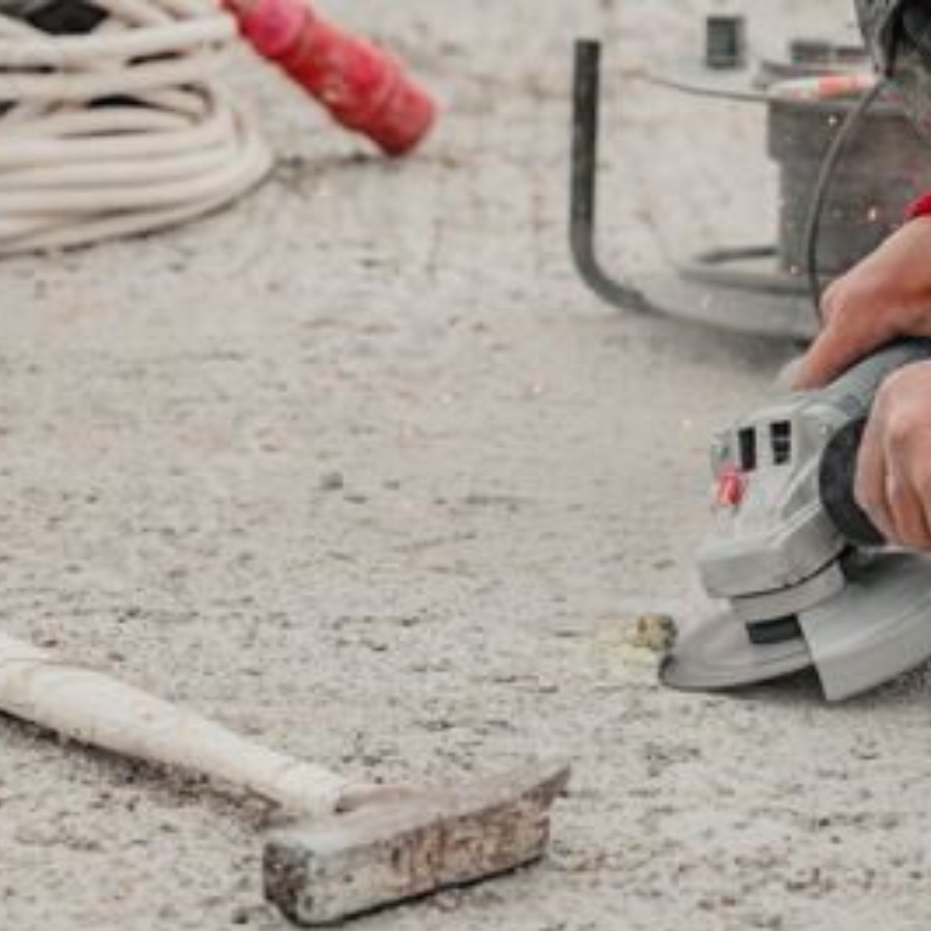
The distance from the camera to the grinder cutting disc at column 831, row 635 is 1.187 meters.
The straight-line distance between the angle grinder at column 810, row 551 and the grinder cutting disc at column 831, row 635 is 0.037 meters.
